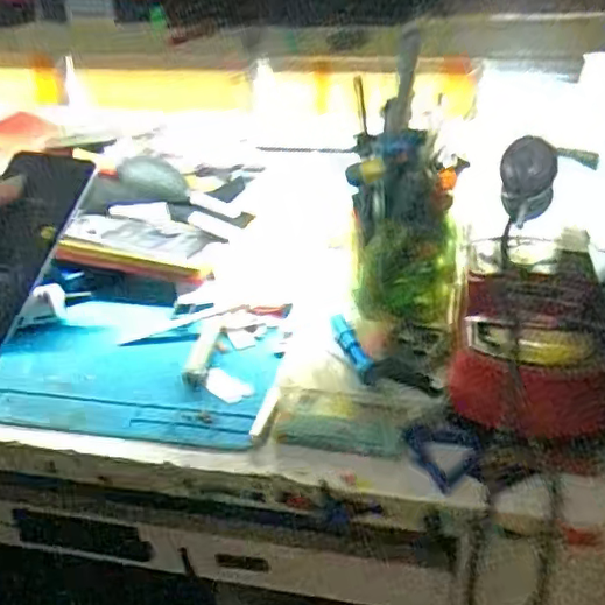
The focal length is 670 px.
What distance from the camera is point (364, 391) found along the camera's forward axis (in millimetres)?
428

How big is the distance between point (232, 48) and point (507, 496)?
384mm

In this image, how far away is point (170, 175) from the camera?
75.2 cm

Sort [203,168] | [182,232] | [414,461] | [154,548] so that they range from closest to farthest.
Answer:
[414,461], [154,548], [182,232], [203,168]

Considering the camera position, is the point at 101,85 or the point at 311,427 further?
the point at 101,85

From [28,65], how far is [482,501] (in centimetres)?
45.2

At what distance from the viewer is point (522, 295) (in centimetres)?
46.1

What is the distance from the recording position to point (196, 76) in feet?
1.847

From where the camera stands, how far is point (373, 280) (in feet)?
1.575

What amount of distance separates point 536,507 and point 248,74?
1.245ft

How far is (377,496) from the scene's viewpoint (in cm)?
38.4

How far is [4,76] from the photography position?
546 millimetres

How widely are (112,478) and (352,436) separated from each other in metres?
0.156

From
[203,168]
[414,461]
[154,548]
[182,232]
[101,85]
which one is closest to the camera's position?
[414,461]

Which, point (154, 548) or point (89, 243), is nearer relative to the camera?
point (154, 548)

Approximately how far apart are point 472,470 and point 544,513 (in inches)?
1.77

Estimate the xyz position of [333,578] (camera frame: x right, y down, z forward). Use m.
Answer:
(0.023, 0.202, 0.489)

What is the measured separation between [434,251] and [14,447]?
1.011 feet

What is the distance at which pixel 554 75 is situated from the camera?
0.498 meters

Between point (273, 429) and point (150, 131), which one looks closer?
point (273, 429)

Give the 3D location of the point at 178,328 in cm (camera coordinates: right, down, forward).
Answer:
(-9.8, 2.0, 53.6)

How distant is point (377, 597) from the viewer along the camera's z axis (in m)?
0.487

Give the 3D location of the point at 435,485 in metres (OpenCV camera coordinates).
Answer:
(0.077, 0.106, 0.389)
